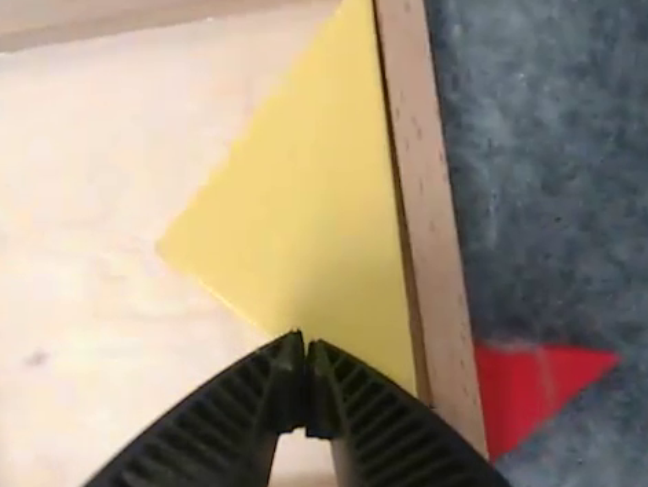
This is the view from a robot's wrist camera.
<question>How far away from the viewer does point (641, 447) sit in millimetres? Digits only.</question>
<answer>140</answer>
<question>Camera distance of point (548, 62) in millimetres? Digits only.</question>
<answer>131</answer>
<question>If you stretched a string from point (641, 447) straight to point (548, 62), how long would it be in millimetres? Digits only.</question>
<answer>88</answer>
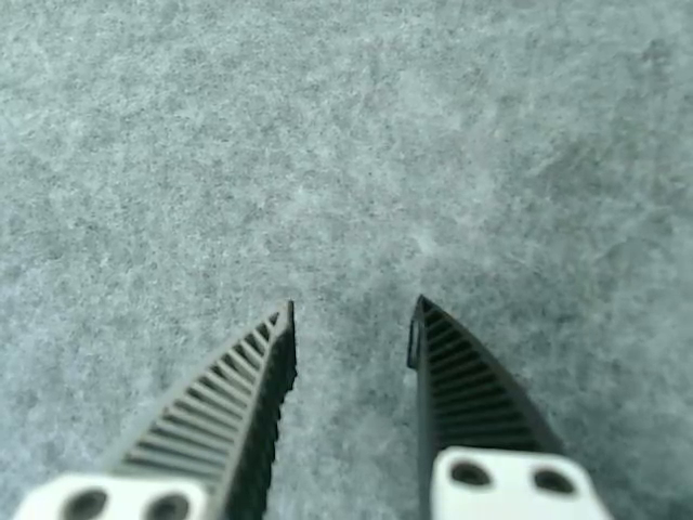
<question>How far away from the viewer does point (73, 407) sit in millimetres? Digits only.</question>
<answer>142</answer>
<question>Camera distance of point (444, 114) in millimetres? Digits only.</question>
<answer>139</answer>
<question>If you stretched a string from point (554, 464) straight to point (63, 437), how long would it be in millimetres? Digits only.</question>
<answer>130</answer>
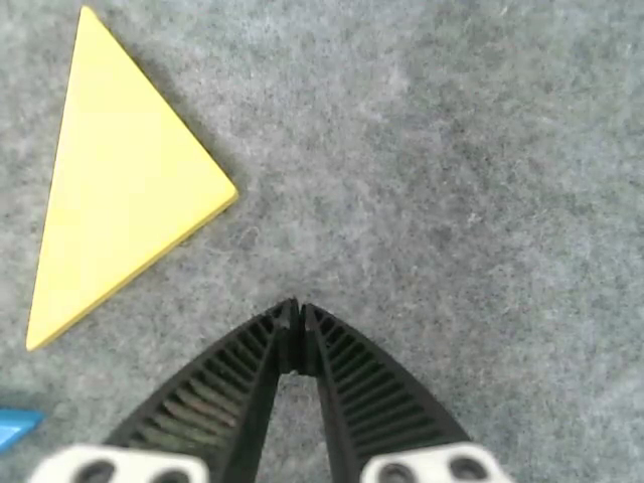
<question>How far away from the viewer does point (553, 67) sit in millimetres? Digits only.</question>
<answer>147</answer>
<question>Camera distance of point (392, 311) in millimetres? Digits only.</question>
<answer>136</answer>
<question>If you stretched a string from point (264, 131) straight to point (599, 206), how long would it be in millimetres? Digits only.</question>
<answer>107</answer>
